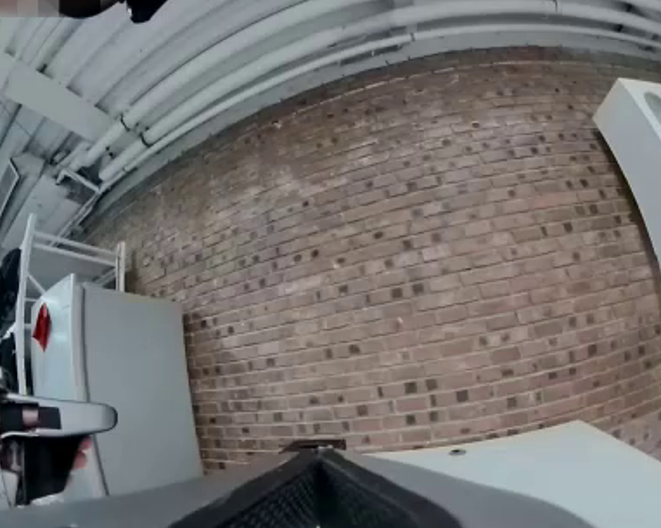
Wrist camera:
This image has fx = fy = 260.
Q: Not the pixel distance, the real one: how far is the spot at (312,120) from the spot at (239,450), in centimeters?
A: Close to 164.8 centimeters.
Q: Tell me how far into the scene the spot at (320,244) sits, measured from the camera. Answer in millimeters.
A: Somewhere near 1102 millimeters.
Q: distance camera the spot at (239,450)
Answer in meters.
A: Roughly 0.942 meters from the viewpoint.
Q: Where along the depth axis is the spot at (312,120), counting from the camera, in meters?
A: It's 1.315 meters away.
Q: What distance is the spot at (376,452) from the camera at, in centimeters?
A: The depth is 80.2 centimeters.
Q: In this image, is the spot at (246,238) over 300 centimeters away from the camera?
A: no
